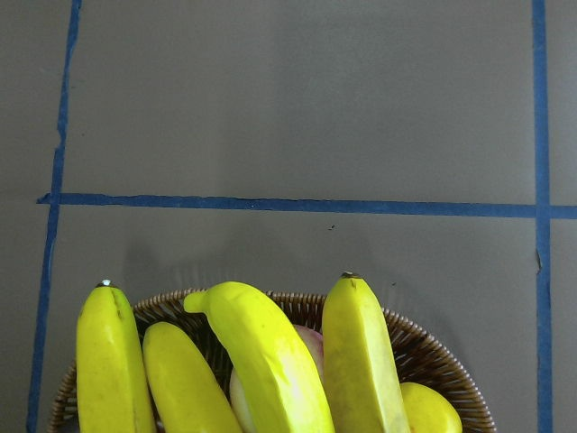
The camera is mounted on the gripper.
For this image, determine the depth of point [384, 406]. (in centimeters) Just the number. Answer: 22.0
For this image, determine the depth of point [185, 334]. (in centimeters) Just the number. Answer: 29.7
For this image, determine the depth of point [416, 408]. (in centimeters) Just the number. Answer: 24.9
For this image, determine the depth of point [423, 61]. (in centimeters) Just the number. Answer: 34.0
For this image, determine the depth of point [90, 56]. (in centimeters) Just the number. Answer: 37.6
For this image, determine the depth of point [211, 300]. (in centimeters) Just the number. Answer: 25.5
